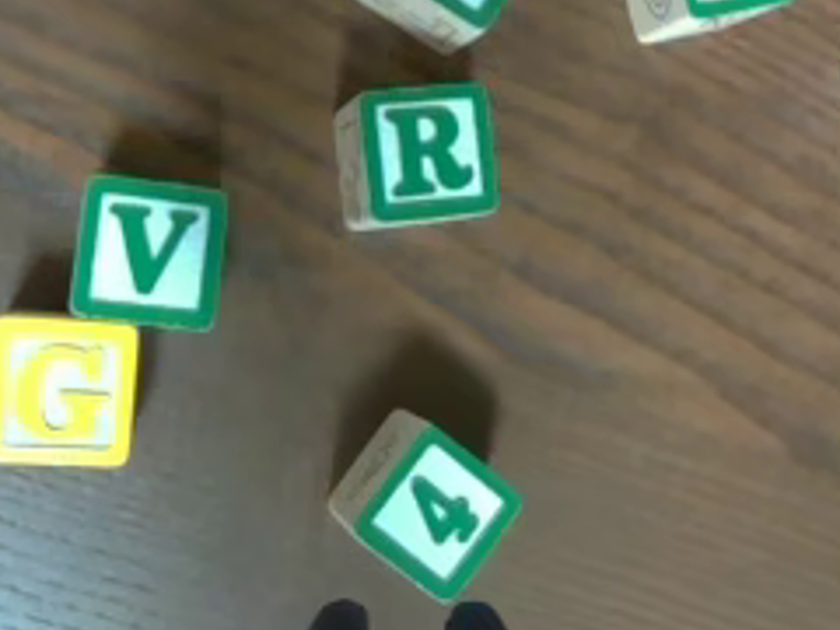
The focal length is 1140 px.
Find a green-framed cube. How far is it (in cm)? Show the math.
Position in the image: (152, 225)
Endpoints: (77, 243), (223, 262)
Apparent size = sqrt((223 - 77)^2 + (262 - 243)^2) = 147 px
Real size ≈ 3.1 cm
Distance from the camera = focal length * real size / apparent size = 1140 * 3.1 / 147 = 24.0 cm
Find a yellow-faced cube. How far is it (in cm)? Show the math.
Position in the image: (64, 362)
Endpoints: (54, 464), (66, 321)
Apparent size = sqrt((66 - 54)^2 + (464 - 321)^2) = 144 px
Real size ≈ 3.0 cm
Distance from the camera = focal length * real size / apparent size = 1140 * 3.0 / 144 = 23.8 cm
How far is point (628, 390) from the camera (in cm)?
30.0
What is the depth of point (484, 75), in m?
0.29
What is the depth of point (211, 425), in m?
0.28
